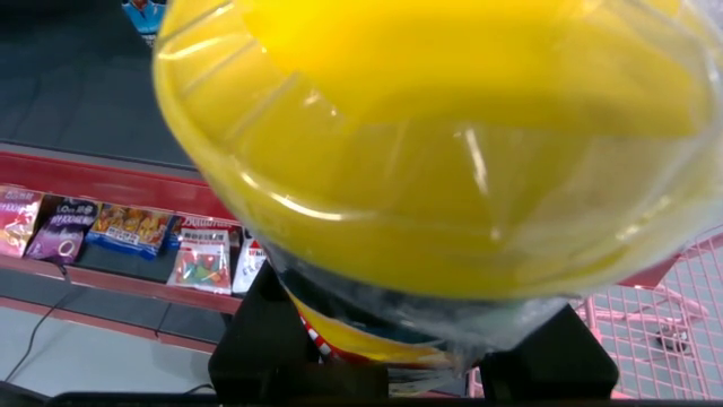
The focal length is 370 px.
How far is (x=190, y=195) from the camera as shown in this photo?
332 millimetres

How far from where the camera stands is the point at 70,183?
0.358 meters

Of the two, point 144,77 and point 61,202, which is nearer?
point 144,77

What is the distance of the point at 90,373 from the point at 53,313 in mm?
221

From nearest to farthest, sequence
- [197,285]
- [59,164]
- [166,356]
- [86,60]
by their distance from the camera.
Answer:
[59,164] < [86,60] < [197,285] < [166,356]

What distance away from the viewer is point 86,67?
0.423 m

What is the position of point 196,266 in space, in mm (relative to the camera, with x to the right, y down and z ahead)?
(-316, 119, 720)

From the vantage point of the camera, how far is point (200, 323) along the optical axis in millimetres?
1082

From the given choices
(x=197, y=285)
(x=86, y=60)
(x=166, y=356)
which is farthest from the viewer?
(x=166, y=356)

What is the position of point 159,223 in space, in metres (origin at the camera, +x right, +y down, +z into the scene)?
(-0.406, 0.038, 0.757)

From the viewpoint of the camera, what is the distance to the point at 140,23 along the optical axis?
361mm

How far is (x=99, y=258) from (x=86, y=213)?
0.117 m

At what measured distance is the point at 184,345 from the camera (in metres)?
1.071

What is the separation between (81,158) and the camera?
13.54 inches

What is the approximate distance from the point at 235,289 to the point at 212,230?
0.410ft

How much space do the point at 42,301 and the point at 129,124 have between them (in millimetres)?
1139

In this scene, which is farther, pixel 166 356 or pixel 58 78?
pixel 166 356

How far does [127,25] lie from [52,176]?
0.224 meters

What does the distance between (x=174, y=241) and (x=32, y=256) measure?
29.6 centimetres

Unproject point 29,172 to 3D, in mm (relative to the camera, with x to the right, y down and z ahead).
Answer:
(-317, -31, 360)

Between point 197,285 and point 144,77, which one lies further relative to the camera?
point 197,285

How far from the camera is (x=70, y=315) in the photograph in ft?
3.715

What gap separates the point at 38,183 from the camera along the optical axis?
367mm
